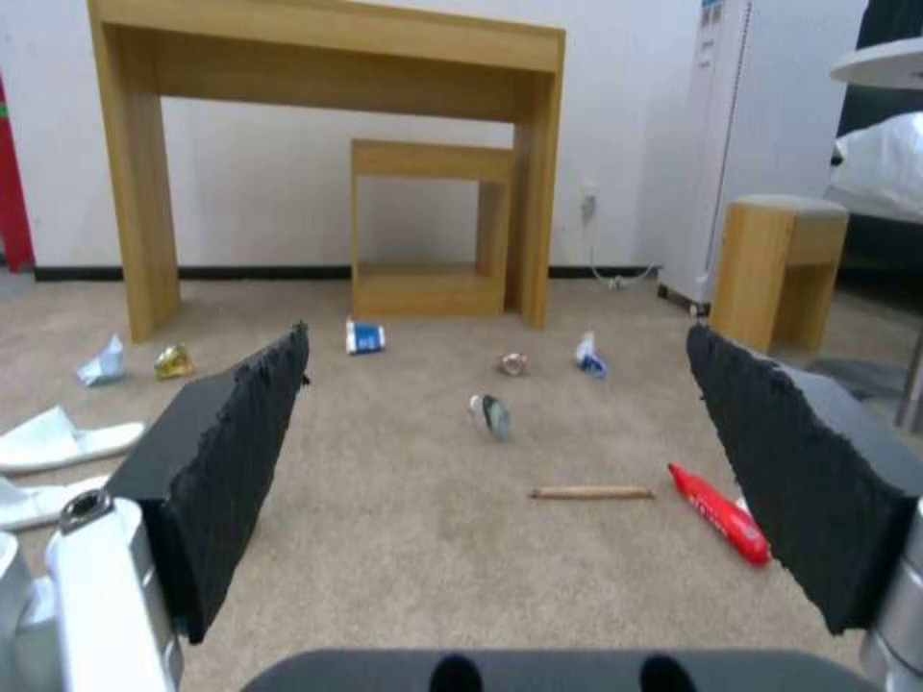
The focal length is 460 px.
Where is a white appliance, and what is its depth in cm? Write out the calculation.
Location: (760, 118)
Edges: (684, 135), (829, 166)
Apparent size = √((829 − 684)² + (166 − 135)²) = 148 px
True size ≈ 58.6 cm
Distance from the camera = focal length × true size / apparent size = 460 × 58.6 / 148 = 182.1 cm
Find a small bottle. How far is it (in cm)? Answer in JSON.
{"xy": [485, 405], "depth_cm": 105.4}
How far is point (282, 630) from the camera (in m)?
0.63
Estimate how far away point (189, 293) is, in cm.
179.8
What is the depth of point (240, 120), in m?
1.87
